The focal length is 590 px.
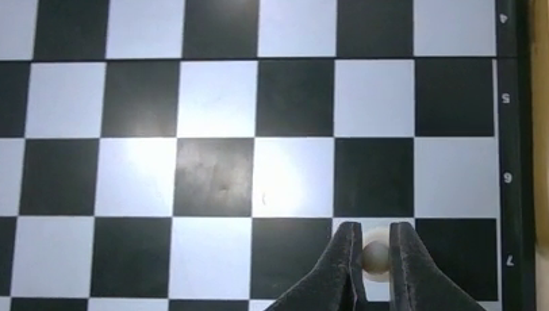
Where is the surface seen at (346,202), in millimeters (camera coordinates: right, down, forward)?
(28, 18, 226)

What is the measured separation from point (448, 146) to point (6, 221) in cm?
17.8

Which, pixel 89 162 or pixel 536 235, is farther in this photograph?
pixel 89 162

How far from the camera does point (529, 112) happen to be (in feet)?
0.716

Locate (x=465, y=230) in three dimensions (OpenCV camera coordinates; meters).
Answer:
(0.073, 0.028, 0.215)

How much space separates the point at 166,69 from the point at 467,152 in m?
0.125

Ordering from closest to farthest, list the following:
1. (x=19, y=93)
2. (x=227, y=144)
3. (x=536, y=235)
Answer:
(x=536, y=235)
(x=227, y=144)
(x=19, y=93)

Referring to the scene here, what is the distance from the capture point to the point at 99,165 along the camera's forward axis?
0.250 meters

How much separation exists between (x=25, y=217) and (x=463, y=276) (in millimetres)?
174

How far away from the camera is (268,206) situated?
9.15 inches

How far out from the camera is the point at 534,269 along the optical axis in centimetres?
20.7

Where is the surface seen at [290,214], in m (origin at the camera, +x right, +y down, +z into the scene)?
(0.007, 0.023, 0.230)

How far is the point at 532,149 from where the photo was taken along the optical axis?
8.53 inches

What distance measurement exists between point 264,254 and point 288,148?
4.3cm

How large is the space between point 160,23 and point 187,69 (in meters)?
0.023

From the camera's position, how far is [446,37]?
0.751 ft

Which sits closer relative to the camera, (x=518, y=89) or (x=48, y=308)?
(x=518, y=89)

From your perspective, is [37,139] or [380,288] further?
[37,139]

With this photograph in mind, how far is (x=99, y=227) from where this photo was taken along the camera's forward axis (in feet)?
0.805

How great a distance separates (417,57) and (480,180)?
0.181 ft

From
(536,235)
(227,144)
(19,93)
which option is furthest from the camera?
(19,93)

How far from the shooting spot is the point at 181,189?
24.1 cm

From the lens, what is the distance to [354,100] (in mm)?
232
